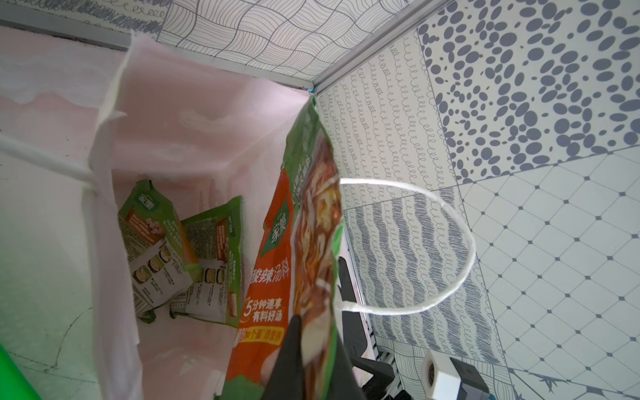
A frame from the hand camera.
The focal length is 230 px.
1. How far off is point (588,385) from whoever took this picture? (in inches) No need to be exact.
16 inches
2. depth of point (571,239)
(in inches) No need to be exact.
16 inches
3. What's the spatial distance between point (151,271) and point (571,239)? (in inches) No need to be exact.
24 inches
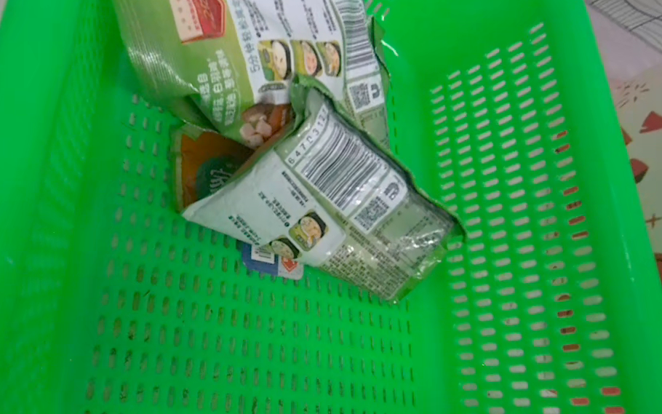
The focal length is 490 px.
4. How far off is point (280,165) from whoever took this picture? (in inches) No need to be exact.
8 inches
5. depth of point (554,334)
(in inches) No need to be exact.
10 inches
6. What's the spatial distance between point (554,334) and point (315,87)? (in inches) No need to be exact.
6 inches
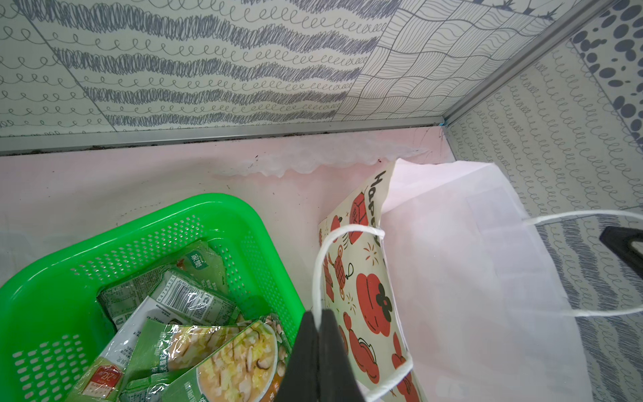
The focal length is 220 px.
7. How far off is point (510,128) from whoever took this picture? (in inches) No need to be exact.
22 inches
8. depth of point (142,235)
(in inches) No need to be exact.
10 inches
9. What's the spatial distance between point (142,235) and point (301,183)? (in inches) No need to be exact.
10 inches
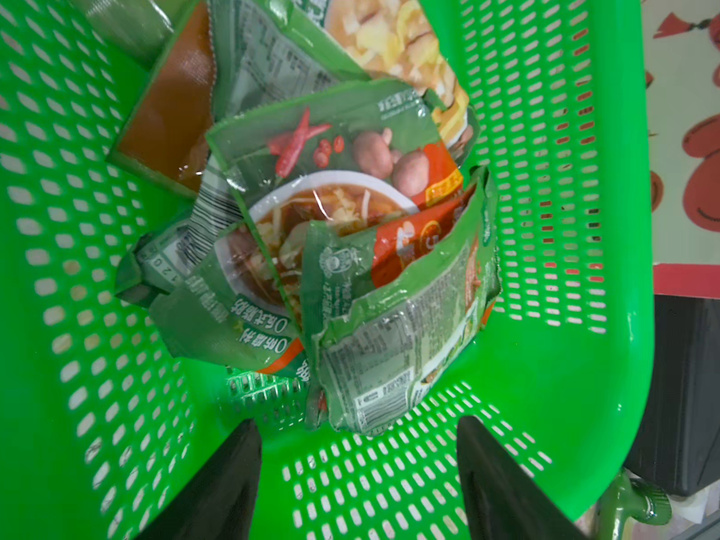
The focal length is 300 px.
10. How far off is point (680,21) from whoever took this picture? (in inches) No need to be exact.
7 inches
11. depth of point (697,422)
(in inches) No need to be exact.
11 inches
12. What's the spatial distance between point (509,193) and point (132,42)? (in inches) No need to be exact.
8 inches
